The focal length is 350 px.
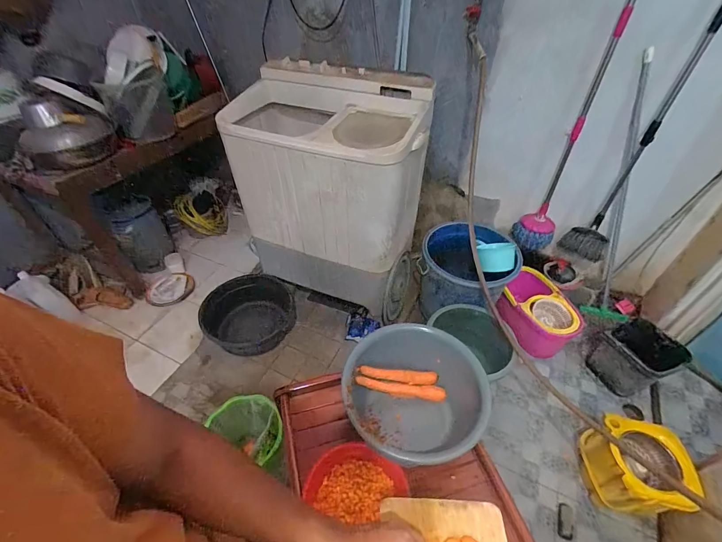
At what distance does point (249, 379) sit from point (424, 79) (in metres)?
1.410

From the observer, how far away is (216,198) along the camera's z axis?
2.039 metres

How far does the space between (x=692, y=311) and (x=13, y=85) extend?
8.898 feet

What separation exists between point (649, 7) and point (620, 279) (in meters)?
1.201

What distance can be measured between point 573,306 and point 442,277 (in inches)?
25.01

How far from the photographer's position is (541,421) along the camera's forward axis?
1.407 metres

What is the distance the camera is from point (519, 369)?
157.6cm

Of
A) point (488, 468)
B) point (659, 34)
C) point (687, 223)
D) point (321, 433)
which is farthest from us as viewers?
point (687, 223)

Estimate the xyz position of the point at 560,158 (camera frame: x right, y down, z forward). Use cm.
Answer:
(96.0, -54.1, 165.9)

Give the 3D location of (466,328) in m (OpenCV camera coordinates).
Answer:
(0.464, 0.253, 1.525)

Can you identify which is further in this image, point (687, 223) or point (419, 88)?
point (687, 223)

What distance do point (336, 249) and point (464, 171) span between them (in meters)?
0.983

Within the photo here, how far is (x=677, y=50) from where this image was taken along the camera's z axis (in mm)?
1230

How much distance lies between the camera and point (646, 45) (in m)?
1.262

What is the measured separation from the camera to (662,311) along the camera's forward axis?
1568 millimetres

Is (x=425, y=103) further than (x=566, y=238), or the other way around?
(x=566, y=238)

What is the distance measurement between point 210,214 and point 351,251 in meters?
1.053

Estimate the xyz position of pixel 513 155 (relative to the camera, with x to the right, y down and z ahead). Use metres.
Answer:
(0.798, -0.604, 1.802)

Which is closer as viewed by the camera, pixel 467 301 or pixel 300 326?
pixel 467 301

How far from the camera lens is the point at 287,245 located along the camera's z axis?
1.526 meters

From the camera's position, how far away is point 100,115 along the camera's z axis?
1.342 metres

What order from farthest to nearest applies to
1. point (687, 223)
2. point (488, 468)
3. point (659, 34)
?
point (687, 223) → point (659, 34) → point (488, 468)

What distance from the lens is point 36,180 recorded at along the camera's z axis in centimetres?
130.1
